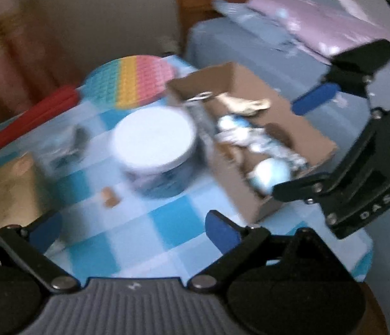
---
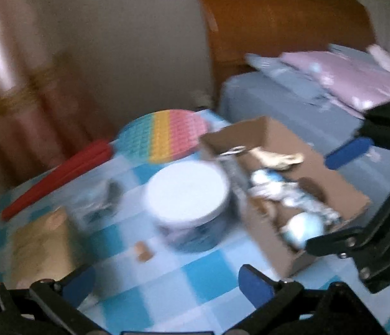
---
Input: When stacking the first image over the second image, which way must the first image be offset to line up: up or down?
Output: Down.
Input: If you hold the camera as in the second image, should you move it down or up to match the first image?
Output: Down.
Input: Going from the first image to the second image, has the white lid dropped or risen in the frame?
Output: Dropped.
